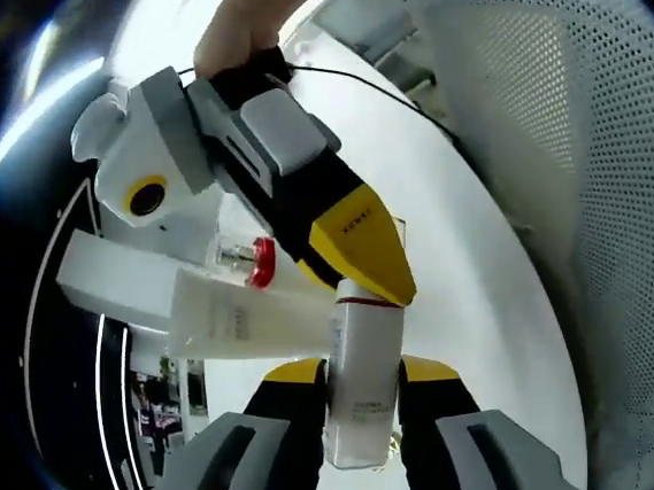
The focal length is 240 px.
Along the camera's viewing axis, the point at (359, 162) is 33.5 centimeters out.
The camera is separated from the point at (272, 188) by 8.6 centimeters.
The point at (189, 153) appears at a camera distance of 10.6 centimeters.
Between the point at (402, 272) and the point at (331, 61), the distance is 85.0 centimeters.
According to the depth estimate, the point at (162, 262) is 237.3 centimeters from the camera.
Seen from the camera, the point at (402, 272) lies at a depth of 8.7 centimeters.
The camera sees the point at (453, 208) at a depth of 19.6 centimeters.
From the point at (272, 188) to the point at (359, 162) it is 27.5 centimeters.
